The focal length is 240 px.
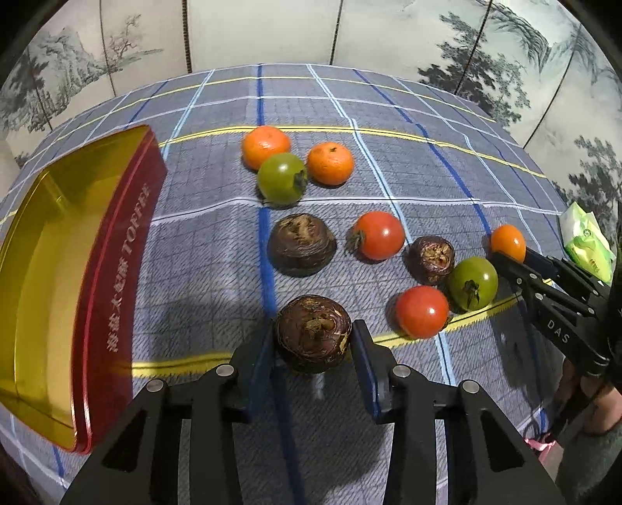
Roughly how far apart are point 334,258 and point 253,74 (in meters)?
0.406

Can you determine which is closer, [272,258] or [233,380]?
[233,380]

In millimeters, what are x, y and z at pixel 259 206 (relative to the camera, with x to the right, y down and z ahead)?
(-38, -41, 167)

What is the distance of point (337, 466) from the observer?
92mm

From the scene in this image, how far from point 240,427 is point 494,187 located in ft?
1.172

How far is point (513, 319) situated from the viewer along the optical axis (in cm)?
14.4

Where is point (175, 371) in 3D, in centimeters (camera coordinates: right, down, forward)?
(-7.4, 5.9, 10.5)

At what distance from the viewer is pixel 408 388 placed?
0.065m

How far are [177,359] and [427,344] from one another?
14.7cm

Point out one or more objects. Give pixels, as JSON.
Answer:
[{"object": "dark brown water chestnut", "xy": [313, 330]}]

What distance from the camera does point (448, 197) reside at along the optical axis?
0.203m

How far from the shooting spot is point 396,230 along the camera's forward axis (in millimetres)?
139

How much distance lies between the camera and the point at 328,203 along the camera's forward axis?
17.7 cm

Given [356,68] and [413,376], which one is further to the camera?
[356,68]

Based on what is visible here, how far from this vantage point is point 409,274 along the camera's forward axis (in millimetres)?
154

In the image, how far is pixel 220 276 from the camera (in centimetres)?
13.1

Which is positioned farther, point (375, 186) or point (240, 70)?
point (240, 70)

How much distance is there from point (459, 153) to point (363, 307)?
0.901ft
